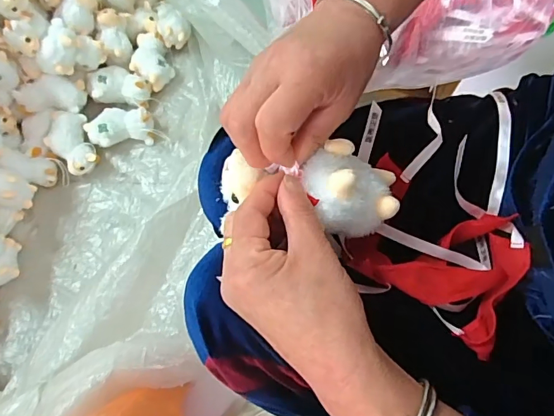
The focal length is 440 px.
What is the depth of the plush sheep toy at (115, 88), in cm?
87.3
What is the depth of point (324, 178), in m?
0.28
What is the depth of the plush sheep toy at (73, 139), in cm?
84.8
